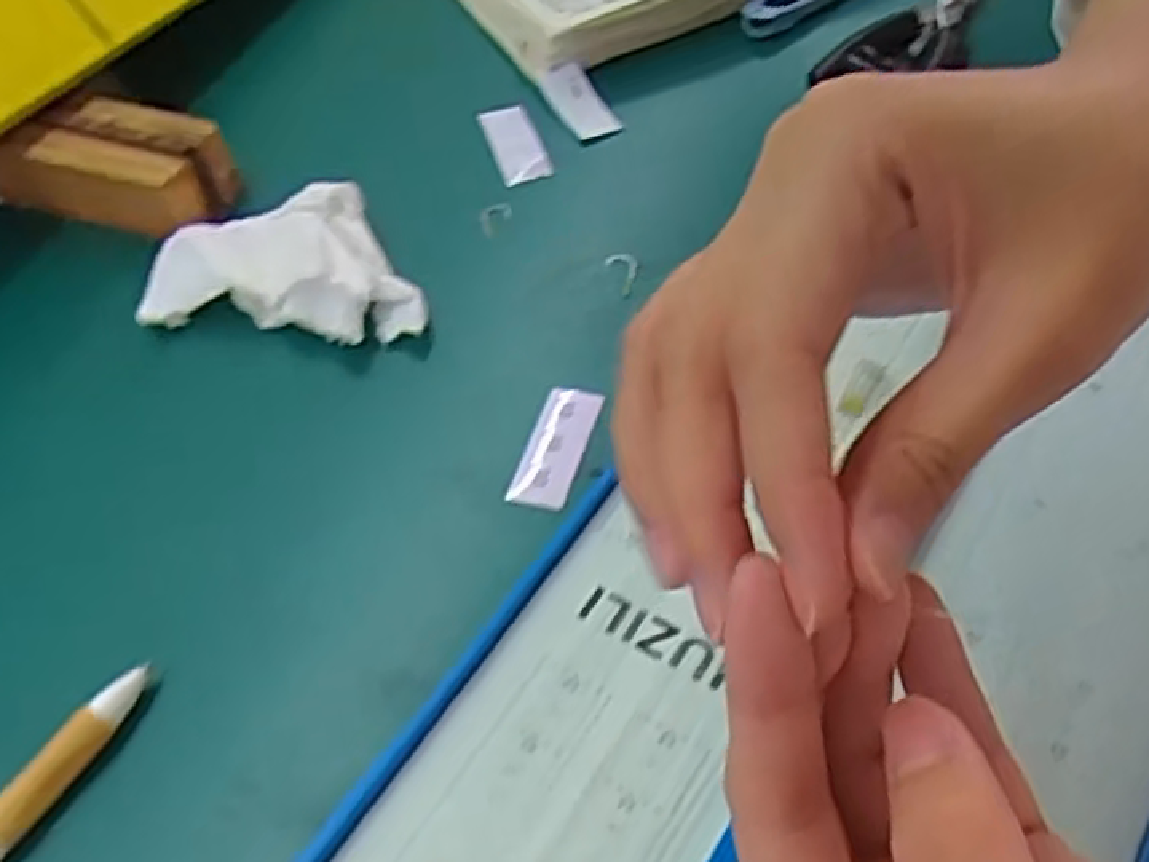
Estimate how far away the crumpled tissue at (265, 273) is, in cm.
38.1
